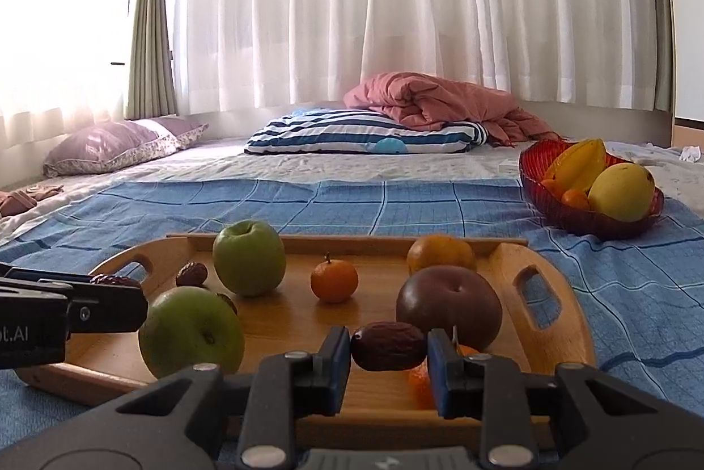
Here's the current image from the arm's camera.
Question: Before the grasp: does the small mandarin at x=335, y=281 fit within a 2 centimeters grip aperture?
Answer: no

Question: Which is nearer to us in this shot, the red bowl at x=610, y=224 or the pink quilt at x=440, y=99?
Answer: the red bowl

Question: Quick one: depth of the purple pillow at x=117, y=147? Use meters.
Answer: 1.193 meters

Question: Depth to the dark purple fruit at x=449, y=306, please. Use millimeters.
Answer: 237 millimeters

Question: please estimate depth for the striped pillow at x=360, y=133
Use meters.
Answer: 1.187 meters

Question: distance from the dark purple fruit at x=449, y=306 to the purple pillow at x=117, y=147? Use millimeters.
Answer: 1384 millimeters

